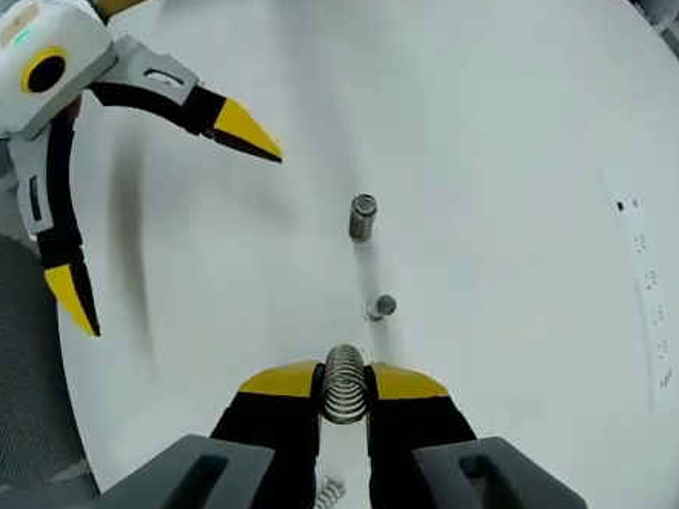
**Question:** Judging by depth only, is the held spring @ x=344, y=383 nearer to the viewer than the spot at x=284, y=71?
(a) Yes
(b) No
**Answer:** a

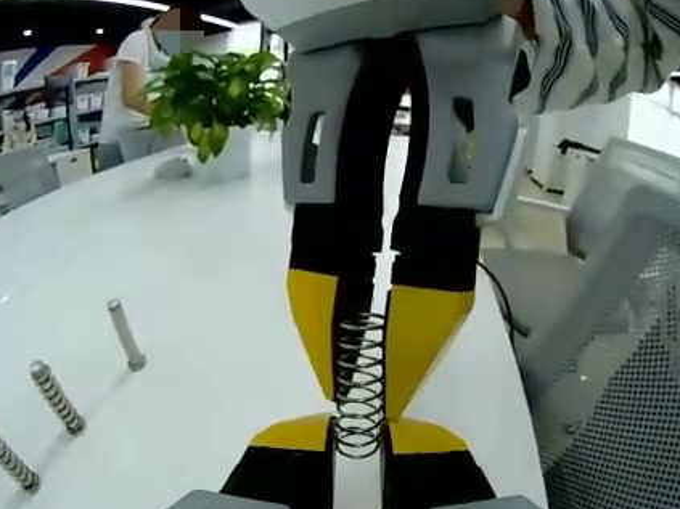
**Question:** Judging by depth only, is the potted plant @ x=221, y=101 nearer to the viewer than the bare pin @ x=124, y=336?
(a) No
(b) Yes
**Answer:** a

